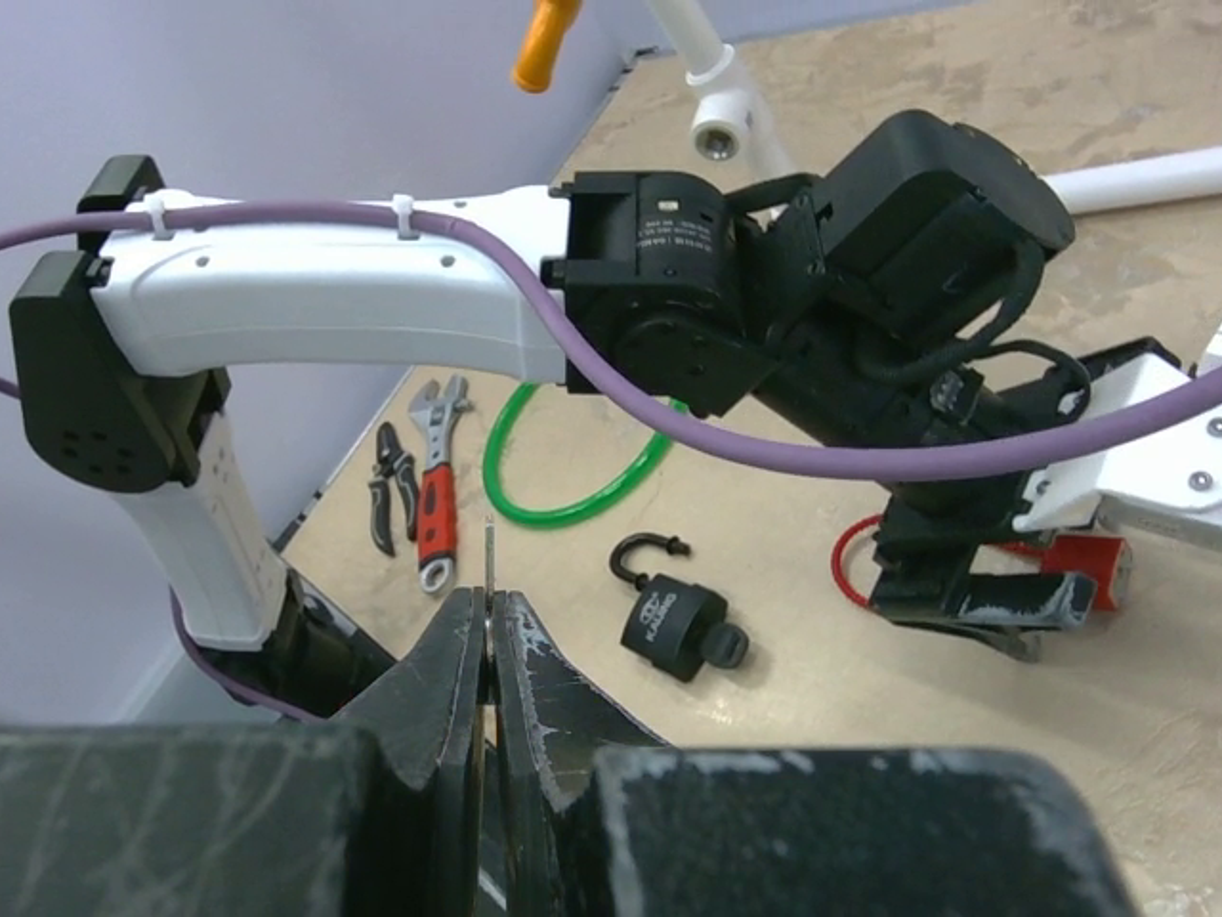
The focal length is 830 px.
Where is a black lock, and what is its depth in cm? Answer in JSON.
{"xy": [680, 631], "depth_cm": 48.6}
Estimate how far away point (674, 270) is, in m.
0.28
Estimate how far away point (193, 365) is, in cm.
33.9
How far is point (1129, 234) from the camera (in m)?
0.48
